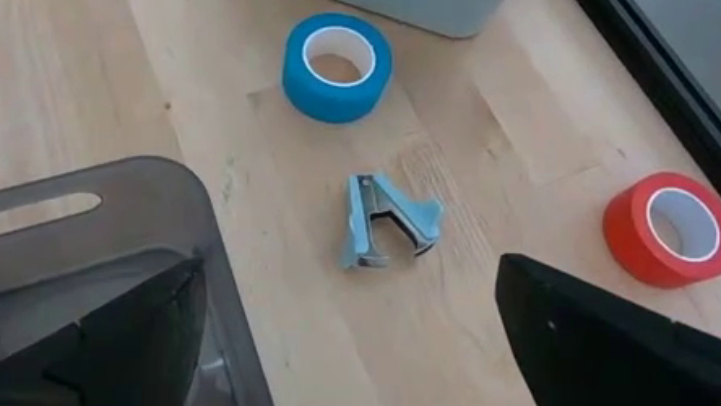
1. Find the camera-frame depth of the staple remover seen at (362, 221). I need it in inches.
10.5
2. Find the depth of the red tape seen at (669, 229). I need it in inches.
12.3
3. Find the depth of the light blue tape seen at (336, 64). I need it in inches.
12.9
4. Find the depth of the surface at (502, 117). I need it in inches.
13.3
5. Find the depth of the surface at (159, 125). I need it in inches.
11.2
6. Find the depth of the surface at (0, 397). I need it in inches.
1.7
